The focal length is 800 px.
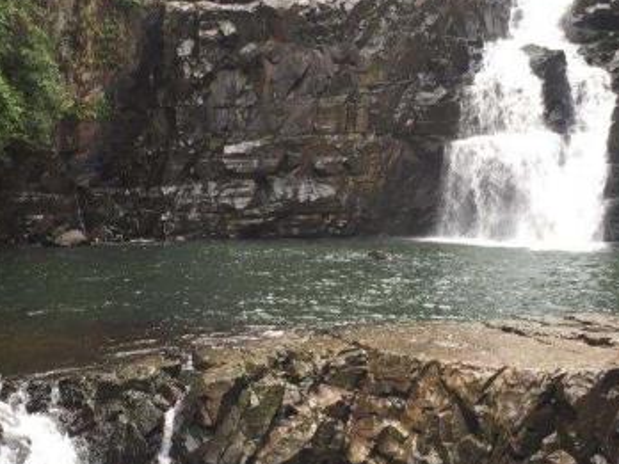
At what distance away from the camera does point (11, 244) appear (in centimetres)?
2182

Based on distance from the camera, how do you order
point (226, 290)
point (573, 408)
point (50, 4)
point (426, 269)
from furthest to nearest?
point (50, 4), point (426, 269), point (226, 290), point (573, 408)

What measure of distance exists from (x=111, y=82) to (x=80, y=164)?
8.90ft

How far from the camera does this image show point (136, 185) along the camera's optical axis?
982 inches

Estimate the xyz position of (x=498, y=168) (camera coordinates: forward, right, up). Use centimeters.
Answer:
(2481, 581, 200)

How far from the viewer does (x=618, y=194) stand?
23968 mm

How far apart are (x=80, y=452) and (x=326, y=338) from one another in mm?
3392

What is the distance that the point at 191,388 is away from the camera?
917 centimetres

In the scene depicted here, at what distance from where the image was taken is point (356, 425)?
357 inches

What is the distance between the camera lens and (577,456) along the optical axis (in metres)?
8.90

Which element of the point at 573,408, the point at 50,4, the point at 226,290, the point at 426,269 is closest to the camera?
the point at 573,408

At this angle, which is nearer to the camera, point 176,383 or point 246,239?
point 176,383

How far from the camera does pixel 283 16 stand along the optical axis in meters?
25.2

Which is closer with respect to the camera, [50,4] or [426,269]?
[426,269]

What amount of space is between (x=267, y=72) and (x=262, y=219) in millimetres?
4669

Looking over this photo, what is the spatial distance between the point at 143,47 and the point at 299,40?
498cm

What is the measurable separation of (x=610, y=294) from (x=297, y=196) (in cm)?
1162

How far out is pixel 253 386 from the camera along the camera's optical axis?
9195 millimetres

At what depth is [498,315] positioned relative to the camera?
12.7m

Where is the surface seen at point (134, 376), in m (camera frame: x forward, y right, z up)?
(9.32, -2.01, -1.63)

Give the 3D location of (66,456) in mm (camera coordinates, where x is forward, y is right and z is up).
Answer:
(8609, -2556, -2338)

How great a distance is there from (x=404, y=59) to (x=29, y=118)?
11772 millimetres

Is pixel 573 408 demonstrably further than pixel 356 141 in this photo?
No
